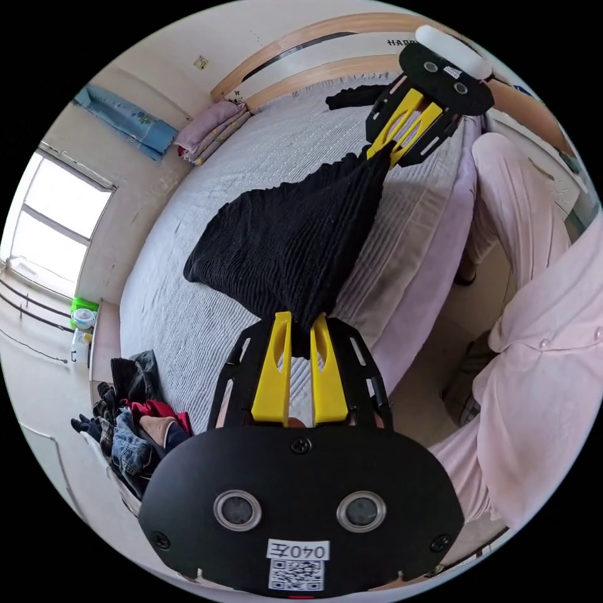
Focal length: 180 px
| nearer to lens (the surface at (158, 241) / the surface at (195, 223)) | The surface at (195, 223). |
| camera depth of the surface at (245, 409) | 6.2 centimetres. |
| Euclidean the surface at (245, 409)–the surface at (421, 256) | 23.7 centimetres. |
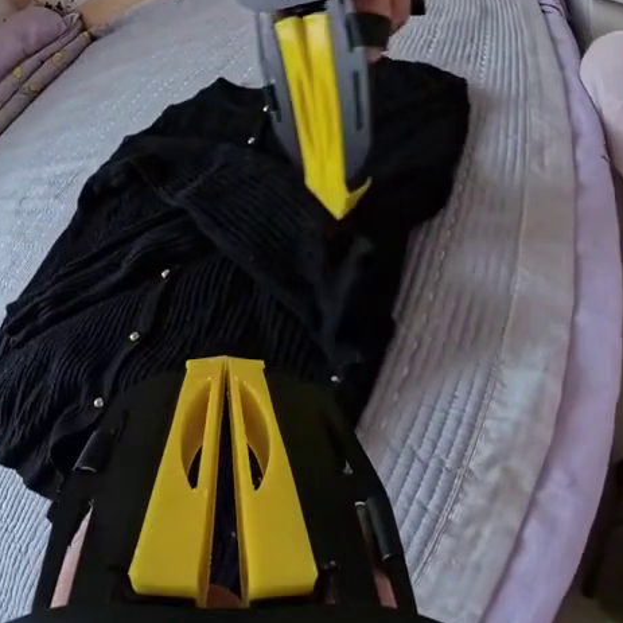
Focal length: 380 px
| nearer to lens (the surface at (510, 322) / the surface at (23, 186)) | The surface at (510, 322). |
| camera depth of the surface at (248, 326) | 24.0 centimetres. |
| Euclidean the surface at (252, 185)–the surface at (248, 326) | 12.5 centimetres. |
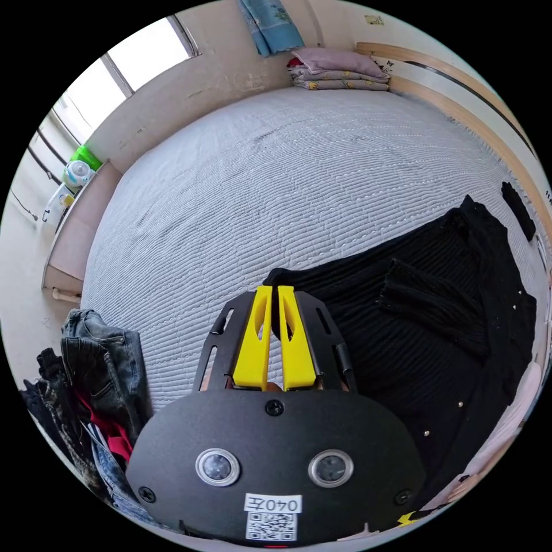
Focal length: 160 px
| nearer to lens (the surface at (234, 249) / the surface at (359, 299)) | The surface at (359, 299). |
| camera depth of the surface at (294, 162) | 28.0 centimetres. |
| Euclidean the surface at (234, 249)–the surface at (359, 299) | 18.5 centimetres. |
